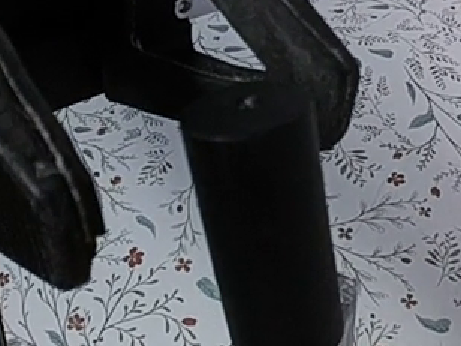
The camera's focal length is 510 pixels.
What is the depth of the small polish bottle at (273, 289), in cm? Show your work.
Physical span ≈ 1.4 cm
Edge pixels: (222, 298), (337, 279)
Span in the image = √((337 − 222)² + (298 − 279)²) = 117 px
Depth = focal length × physical span / span in the image = 510 × 1.4 / 117 = 6.1 cm
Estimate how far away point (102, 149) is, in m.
0.522
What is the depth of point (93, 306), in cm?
38.2
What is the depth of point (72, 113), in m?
0.569
